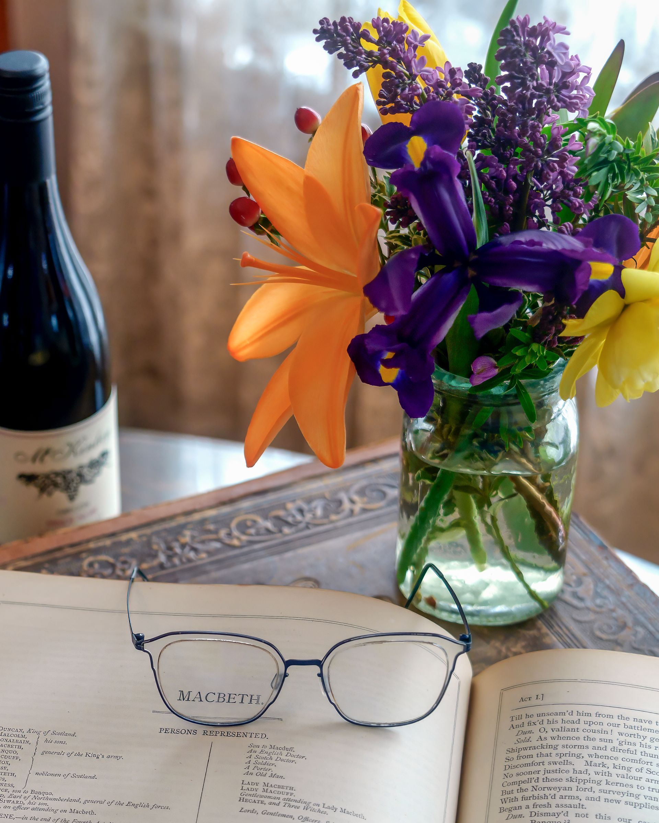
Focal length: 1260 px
Estimate the distance between the camera and the orange lily petal near (324, 375). Report lengths in mm. Roughly is fine. Answer in a sentence. -> The orange lily petal near (324, 375) sits 543 millimetres from the camera.
Estimate the distance between the camera and the purple iris near (461, 260). Report lengths in mm. Roughly is fine. Tell me briefly. -> The purple iris near (461, 260) sits 504 millimetres from the camera.
Estimate the distance between the camera and the eyeglasses. Report lengths in mm. Roughly is fine. Tell me briefly. -> The eyeglasses sit 606 millimetres from the camera.
Estimate the distance between the camera and the orange lily near (311, 284). Report lengths in mm. Roughly is fine. Tell me briefly. -> The orange lily near (311, 284) sits 556 millimetres from the camera.
Estimate the distance between the camera and the glass mason jar. Report lengths in mm. Roughly is fine. Tell me briefly. -> The glass mason jar sits 617 millimetres from the camera.
Estimate the distance between the camera and the point at (67, 489). Report lengths in mm. Roughly is fine. Tell me briefly. -> The point at (67, 489) sits 750 millimetres from the camera.
